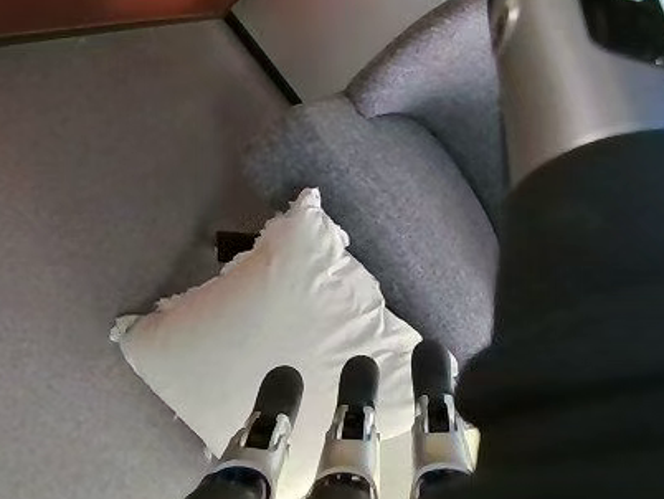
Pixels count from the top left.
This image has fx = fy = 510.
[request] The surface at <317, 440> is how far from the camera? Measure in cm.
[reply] 72.1 centimetres
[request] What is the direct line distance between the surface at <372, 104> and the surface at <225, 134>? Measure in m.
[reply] 0.439 metres
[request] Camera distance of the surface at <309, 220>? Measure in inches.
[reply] 28.0 inches
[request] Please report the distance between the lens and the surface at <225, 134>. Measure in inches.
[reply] 47.5 inches
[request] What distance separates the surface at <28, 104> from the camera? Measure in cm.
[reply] 89.4 centimetres
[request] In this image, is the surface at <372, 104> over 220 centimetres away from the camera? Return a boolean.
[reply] false
